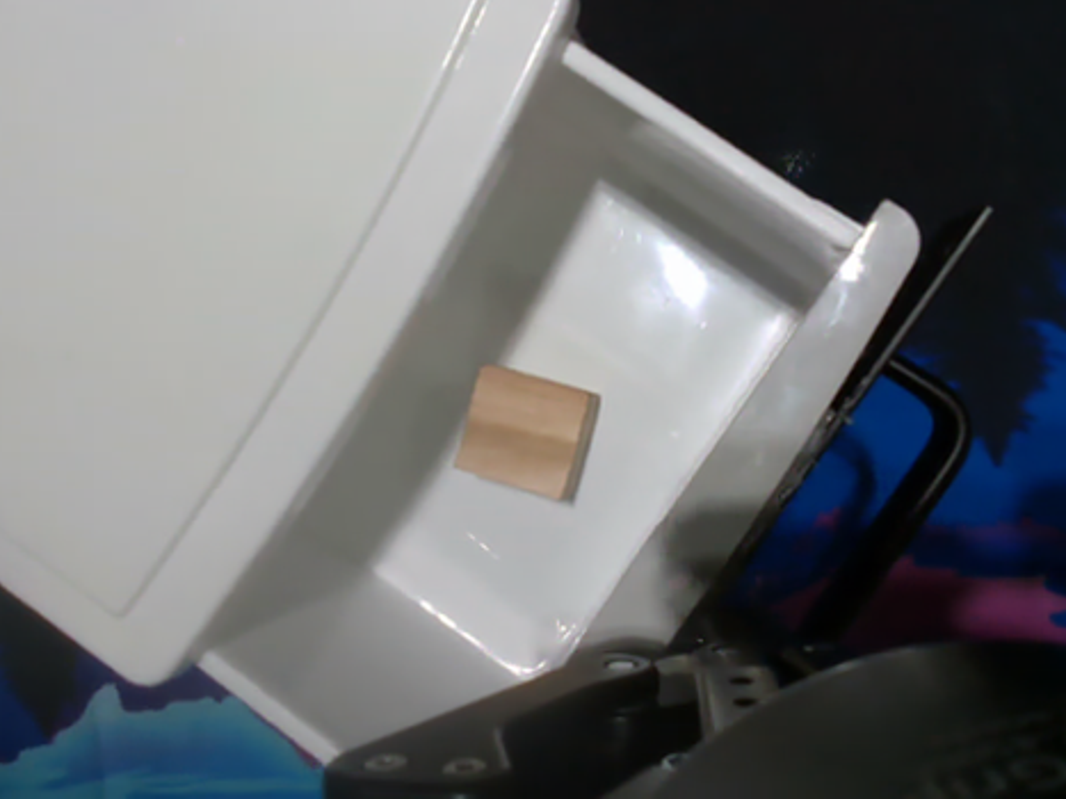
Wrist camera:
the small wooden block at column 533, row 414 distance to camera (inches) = 11
